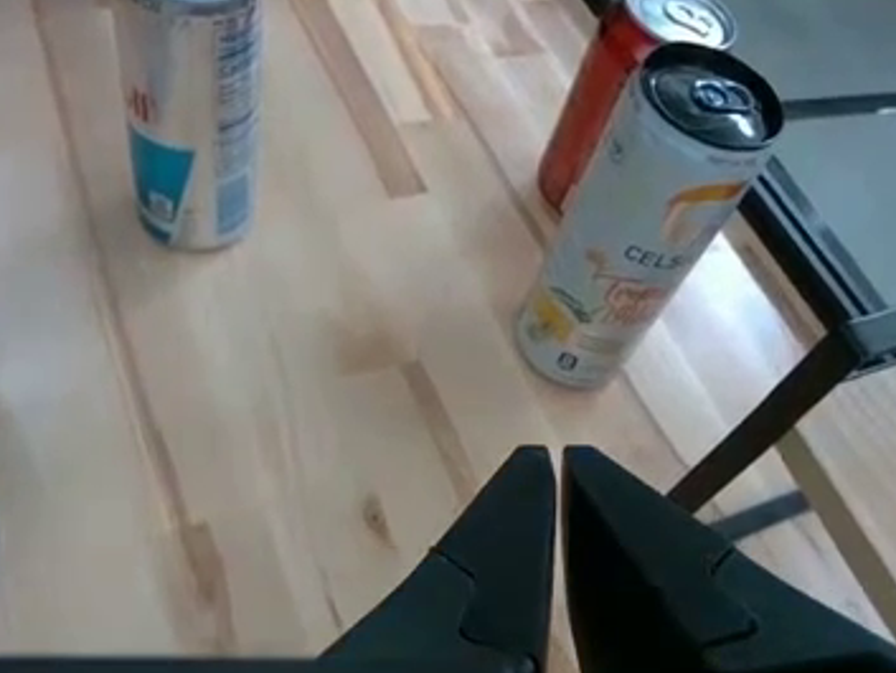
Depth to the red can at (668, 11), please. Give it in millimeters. Approximately 371 millimeters.
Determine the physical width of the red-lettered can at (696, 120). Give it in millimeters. Approximately 53 millimeters.
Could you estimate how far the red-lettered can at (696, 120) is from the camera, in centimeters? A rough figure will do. Approximately 28 centimeters.
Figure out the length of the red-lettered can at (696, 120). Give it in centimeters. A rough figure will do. Approximately 15 centimeters.
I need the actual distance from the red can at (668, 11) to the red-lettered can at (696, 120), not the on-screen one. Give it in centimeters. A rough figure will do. Approximately 12 centimeters.
